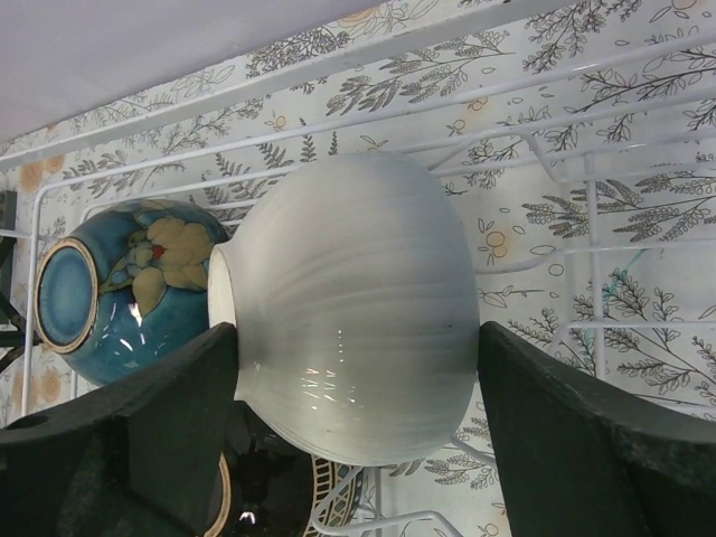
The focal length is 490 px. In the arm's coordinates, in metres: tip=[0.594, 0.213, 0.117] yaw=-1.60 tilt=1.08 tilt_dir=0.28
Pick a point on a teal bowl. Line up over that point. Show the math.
Teal bowl: pixel (122, 284)
Spot straight below the gripper: (357, 333)
Offset right in the image ≈ -0.146 m
Offset up in the image ≈ 0.024 m
Image right, in the arm's axes = (cos(yaw), sin(yaw)) = (cos(-1.60), sin(-1.60)) = (-0.029, -1.000)
Image up, in the arm's axes = (-sin(yaw), cos(yaw)) = (1.000, -0.029)
Move = offset right * image right + offset up * image up = -0.146 * (-0.029, -1.000) + 0.024 * (1.000, -0.029) = (0.028, 0.145) m
Target = tip + move = (0.594, 0.213) + (0.028, 0.145) = (0.622, 0.358) m
Length of the move = sqrt(0.028^2 + 0.145^2) = 0.148 m
Lined up before moving (within 0.02 m)? 0.148 >= 0.02, so no
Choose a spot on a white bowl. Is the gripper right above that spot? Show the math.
White bowl: pixel (363, 313)
Spot straight below the gripper: (357, 333)
Offset right in the image ≈ 0.010 m
Offset up in the image ≈ 0.005 m
Image right, in the arm's axes = (cos(yaw), sin(yaw)) = (cos(-1.60), sin(-1.60)) = (-0.029, -1.000)
Image up, in the arm's axes = (-sin(yaw), cos(yaw)) = (1.000, -0.029)
Move = offset right * image right + offset up * image up = 0.010 * (-0.029, -1.000) + 0.005 * (1.000, -0.029) = (0.005, -0.010) m
Target = tip + move = (0.594, 0.213) + (0.005, -0.010) = (0.599, 0.203) m
Length of the move = sqrt(0.005^2 + (-0.010)^2) = 0.011 m
Lined up (within 0.02 m)? 0.011 < 0.02, so yes
